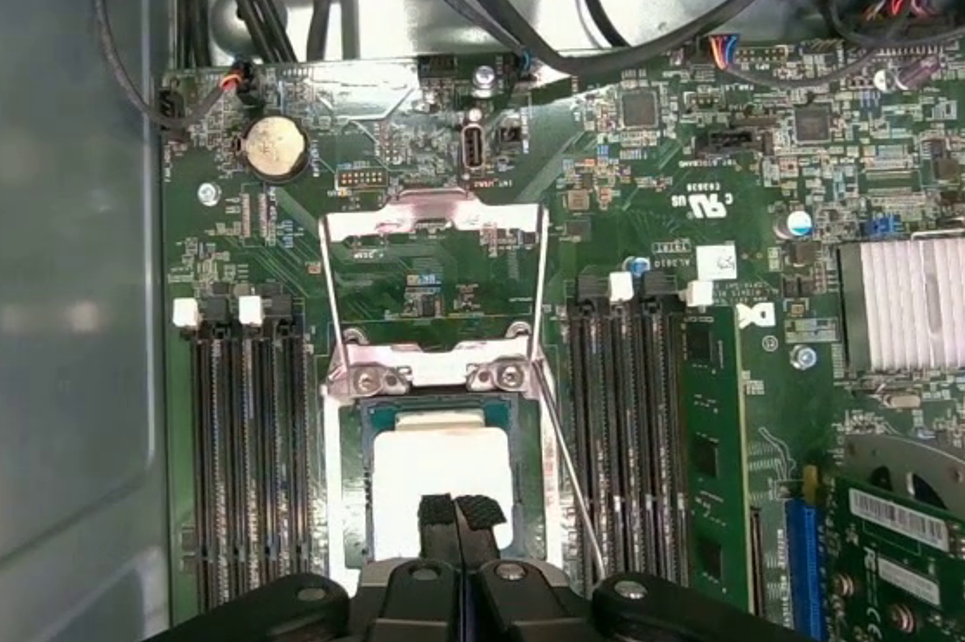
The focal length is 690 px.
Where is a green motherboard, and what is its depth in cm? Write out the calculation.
Location: (622, 246)
Edges: (167, 357), (880, 357)
Span in pixels = 880 − 167 = 713 px
True span ≈ 23.1 cm
Depth = focal length × true span / span in pixels = 690 × 23.1 / 713 = 22.4 cm
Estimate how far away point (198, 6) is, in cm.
25.1
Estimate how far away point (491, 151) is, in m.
0.23
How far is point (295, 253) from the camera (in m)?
0.23
